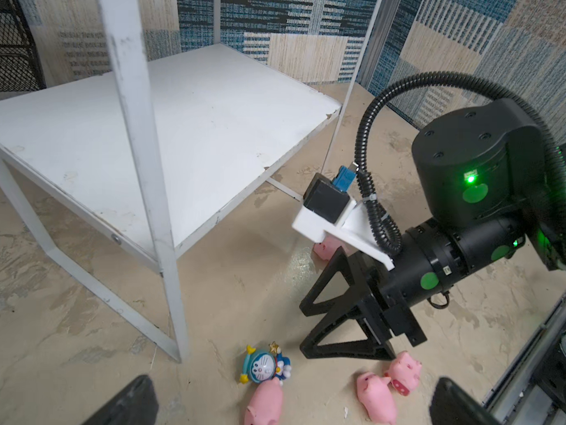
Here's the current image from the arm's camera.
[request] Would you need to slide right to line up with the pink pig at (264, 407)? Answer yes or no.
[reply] no
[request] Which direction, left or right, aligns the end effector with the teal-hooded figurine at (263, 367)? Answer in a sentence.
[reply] Horizontally, the teal-hooded figurine at (263, 367) is offset from the gripper to the left.
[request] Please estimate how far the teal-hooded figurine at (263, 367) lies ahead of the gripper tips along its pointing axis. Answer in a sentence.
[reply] Looking down the gripper's axis, the fingertips are behind the teal-hooded figurine at (263, 367) by 13 centimeters.
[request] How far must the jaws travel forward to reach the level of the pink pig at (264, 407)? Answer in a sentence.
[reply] Measured along the approach axis, the fingertips are short of the pink pig at (264, 407) by 10 centimeters.
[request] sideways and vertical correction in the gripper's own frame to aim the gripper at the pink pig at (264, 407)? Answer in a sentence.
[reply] The in-plane displacement from the gripper axis to the pink pig at (264, 407) amounts to 3 centimeters to the left and 16 centimeters down.
